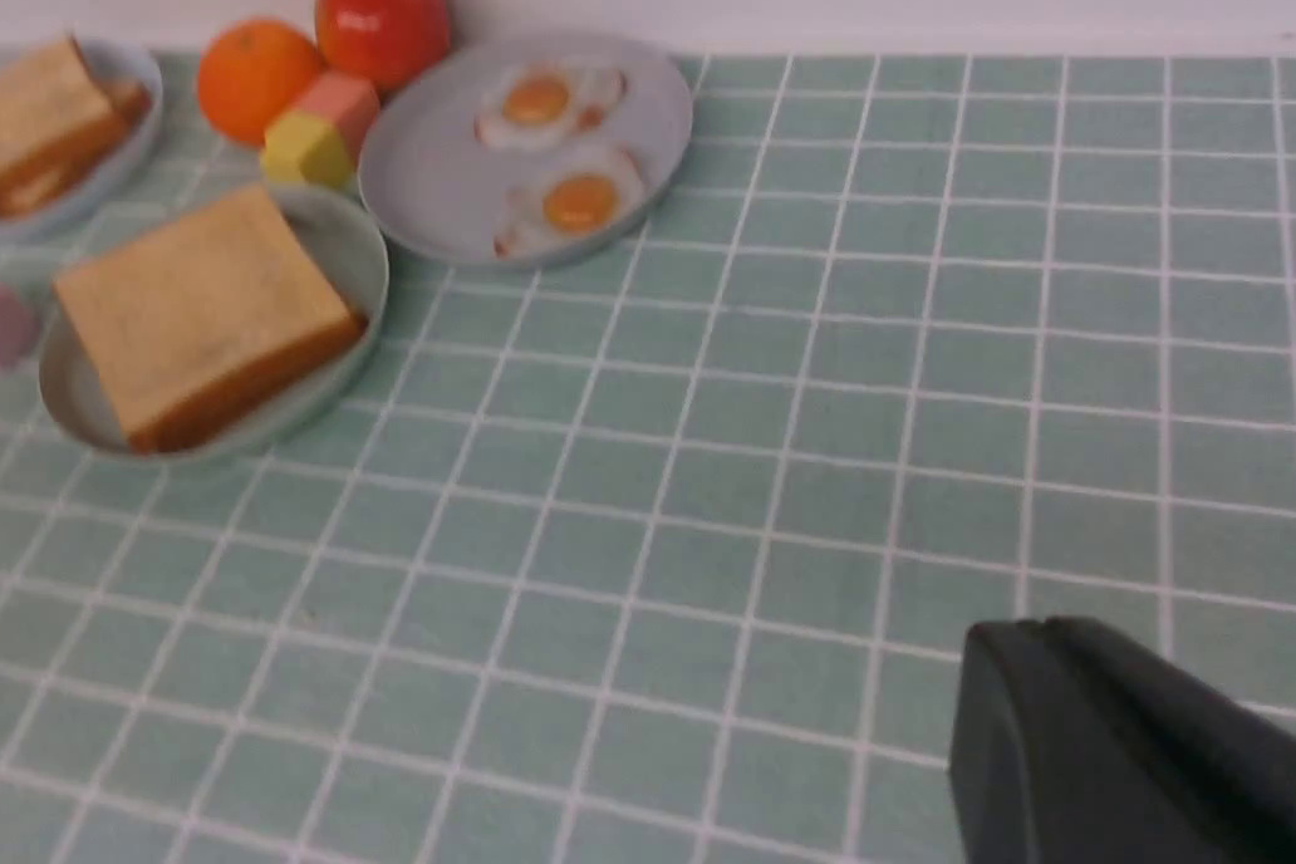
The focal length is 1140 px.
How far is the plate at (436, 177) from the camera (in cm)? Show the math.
True size ≈ 18.6 cm
Edge pixels: (358, 183), (691, 123)
Size in pixels = sqrt((691 - 358)^2 + (183 - 123)^2) = 338 px
Distance from the camera = focal length * true size / size in pixels = 1140 * 18.6 / 338 = 62.7 cm
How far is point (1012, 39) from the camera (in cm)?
61.0
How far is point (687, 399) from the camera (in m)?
0.51
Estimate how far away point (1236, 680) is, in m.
0.39
